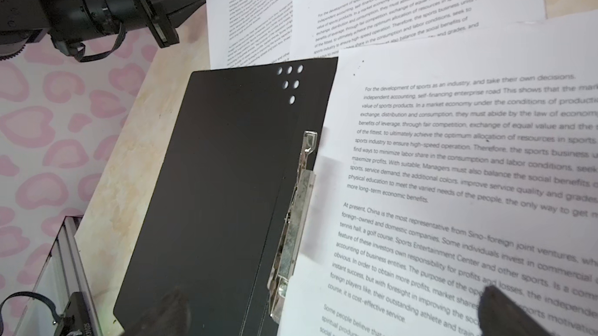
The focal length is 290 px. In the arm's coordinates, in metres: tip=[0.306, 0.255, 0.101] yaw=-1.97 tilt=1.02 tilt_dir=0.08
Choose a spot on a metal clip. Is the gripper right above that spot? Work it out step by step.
Metal clip: pixel (297, 211)
Going straight down, the gripper lands at: (425, 288)
Error right in the picture ≈ -0.075 m
Error up in the picture ≈ 0.043 m
Picture right, in the arm's axes = (cos(yaw), sin(yaw)) = (cos(-1.97), sin(-1.97)) = (-0.389, -0.921)
Picture up, in the arm's axes = (-sin(yaw), cos(yaw)) = (0.921, -0.389)
Move = error right × picture right + error up × picture up = -0.075 × (-0.389, -0.921) + 0.043 × (0.921, -0.389) = (0.069, 0.052) m
New position = tip + move = (0.306, 0.255) + (0.069, 0.052) = (0.375, 0.307) m
Distance to move = √(0.069² + 0.052²) = 0.086 m
Lined up (within 0.02 m)? 0.086 ≥ 0.02, so no
